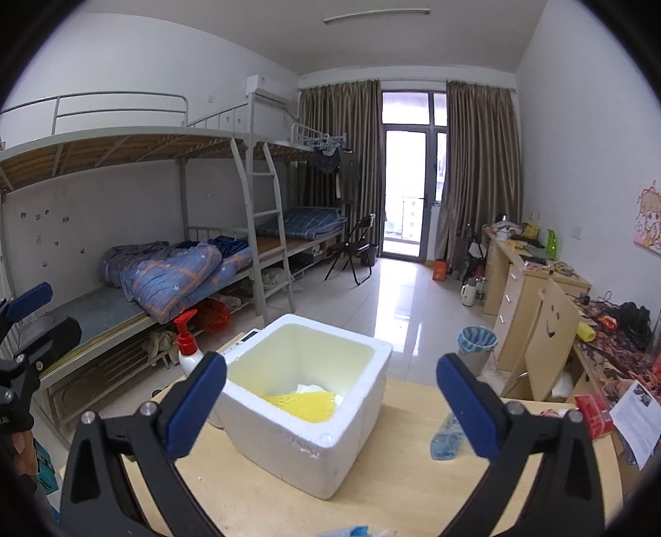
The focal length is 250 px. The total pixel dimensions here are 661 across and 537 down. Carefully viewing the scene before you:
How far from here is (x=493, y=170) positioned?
2495 millimetres

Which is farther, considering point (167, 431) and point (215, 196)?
point (215, 196)

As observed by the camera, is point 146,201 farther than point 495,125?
No

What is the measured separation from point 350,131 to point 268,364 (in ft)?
11.874

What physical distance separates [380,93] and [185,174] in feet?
9.106

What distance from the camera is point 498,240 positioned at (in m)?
1.965

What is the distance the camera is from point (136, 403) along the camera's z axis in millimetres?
1052

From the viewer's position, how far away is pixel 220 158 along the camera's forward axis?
237.5cm

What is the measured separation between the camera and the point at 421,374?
4.752 feet

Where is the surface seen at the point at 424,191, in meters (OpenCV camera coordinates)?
(1.286, -1.251, 3.180)

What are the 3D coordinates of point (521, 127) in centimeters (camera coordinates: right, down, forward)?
(247.1, -200.4, 211.5)

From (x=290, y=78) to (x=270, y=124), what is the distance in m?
1.028

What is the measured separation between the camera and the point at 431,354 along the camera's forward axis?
5.341 ft

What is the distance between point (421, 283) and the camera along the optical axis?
9.241 ft

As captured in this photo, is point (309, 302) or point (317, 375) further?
point (309, 302)

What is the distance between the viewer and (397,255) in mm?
3600

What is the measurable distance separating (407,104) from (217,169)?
8.880 ft
